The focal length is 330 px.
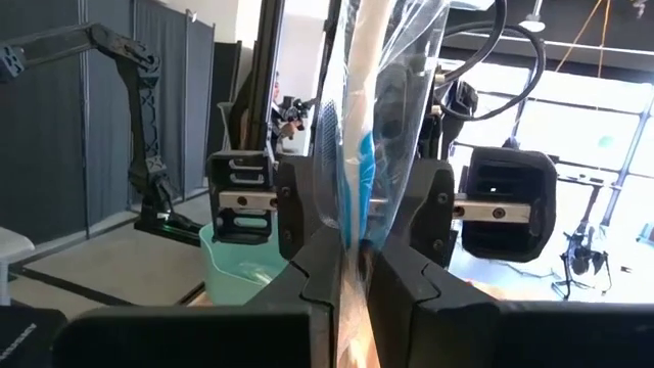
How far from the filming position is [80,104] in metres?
2.142

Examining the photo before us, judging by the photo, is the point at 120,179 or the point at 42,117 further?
the point at 120,179

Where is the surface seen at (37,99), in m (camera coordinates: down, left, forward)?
(-0.470, 1.668, 1.904)

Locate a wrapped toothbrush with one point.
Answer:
(365, 123)

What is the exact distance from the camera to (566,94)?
3595 mm

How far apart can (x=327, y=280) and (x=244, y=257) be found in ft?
2.153

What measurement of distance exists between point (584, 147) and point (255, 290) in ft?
14.220

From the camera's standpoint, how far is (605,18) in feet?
11.305

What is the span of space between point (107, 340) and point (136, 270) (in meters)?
2.426

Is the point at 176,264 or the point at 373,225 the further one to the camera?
the point at 176,264

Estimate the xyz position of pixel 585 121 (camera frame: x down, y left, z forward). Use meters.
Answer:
(-0.653, -2.843, 3.589)

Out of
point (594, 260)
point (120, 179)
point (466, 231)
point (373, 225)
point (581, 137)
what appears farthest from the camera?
point (581, 137)

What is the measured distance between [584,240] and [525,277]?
2.111 ft

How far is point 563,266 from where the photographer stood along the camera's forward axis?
2.878 m

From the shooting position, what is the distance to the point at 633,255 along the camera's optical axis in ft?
11.126

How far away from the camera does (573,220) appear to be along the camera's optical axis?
11.915 ft

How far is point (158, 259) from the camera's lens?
2.265 m

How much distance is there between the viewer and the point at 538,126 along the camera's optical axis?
369.4 centimetres
